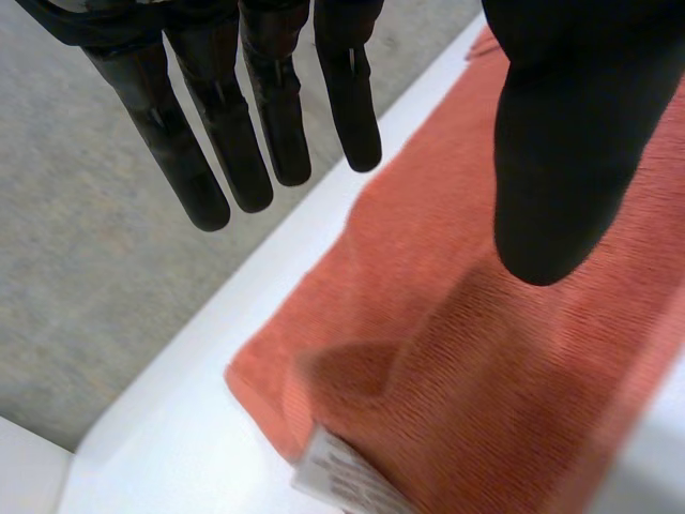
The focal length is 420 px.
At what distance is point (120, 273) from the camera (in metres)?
0.56

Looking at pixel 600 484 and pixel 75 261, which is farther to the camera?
pixel 75 261

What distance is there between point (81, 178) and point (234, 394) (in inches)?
14.15

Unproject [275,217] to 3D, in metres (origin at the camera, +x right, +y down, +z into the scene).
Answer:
(-0.102, -0.064, 0.633)

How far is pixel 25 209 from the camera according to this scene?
0.50 meters

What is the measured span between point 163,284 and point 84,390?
0.19 metres

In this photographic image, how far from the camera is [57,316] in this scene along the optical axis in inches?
21.54

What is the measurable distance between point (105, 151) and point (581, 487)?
57.6 cm

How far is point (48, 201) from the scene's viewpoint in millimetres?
508

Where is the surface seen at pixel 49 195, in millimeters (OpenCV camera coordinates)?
(-358, -79, 507)

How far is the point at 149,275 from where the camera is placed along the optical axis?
1.890 ft

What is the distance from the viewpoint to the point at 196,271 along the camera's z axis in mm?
598

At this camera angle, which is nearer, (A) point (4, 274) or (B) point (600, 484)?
(B) point (600, 484)

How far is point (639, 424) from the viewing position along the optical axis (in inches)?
5.68

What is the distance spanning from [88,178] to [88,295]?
154 millimetres

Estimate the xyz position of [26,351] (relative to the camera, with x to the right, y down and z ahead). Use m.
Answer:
(-0.415, 0.119, 0.544)

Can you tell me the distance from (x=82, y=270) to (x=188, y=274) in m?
0.13

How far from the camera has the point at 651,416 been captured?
144 mm

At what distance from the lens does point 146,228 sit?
56.2 centimetres

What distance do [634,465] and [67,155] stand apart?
1.961 feet
